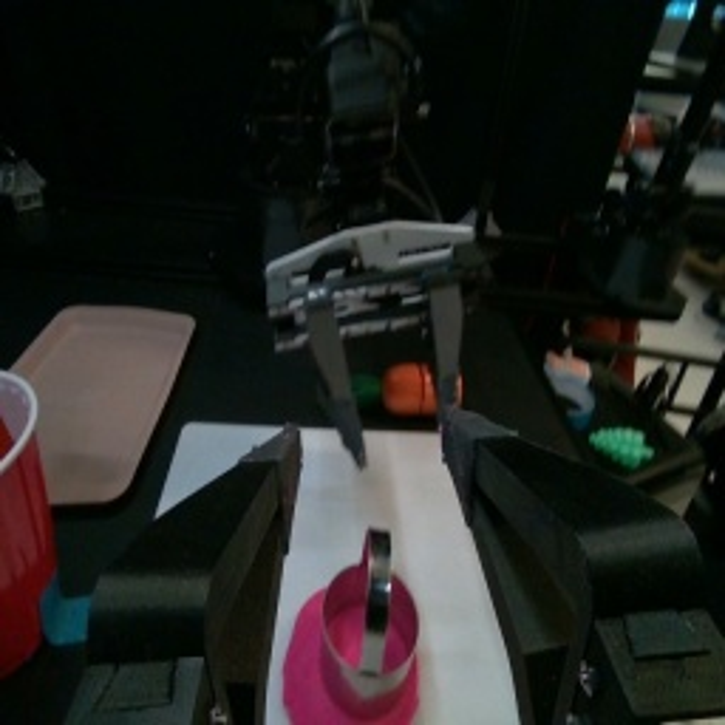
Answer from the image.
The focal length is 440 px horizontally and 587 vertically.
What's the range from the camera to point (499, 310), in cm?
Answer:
Around 57.1 cm.
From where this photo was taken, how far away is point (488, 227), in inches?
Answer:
Around 26.5 in.
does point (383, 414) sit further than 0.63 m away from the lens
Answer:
No.
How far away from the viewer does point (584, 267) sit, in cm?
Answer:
Around 62.2 cm.
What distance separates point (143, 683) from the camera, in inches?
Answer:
Around 2.7 in.
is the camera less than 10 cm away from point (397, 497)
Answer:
No.
